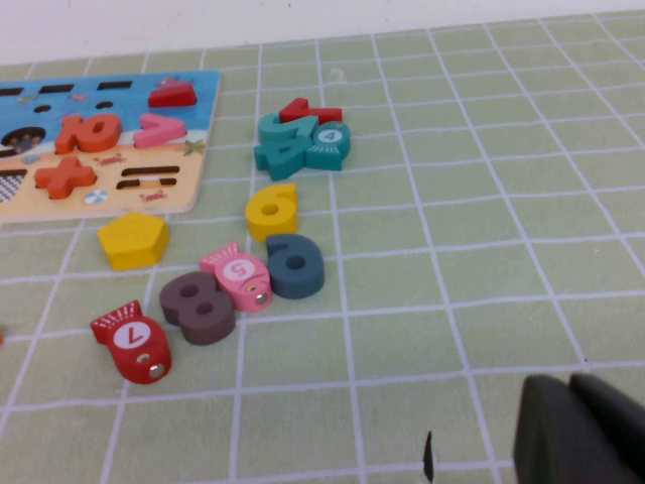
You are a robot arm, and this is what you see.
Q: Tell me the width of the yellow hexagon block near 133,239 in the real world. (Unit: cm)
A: 3.5 cm
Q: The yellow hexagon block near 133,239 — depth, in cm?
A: 33.1 cm
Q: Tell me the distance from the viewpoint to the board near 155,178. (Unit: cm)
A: 39.1 cm
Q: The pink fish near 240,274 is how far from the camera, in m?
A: 0.309 m
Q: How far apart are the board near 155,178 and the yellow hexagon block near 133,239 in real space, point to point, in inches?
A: 2.8 in
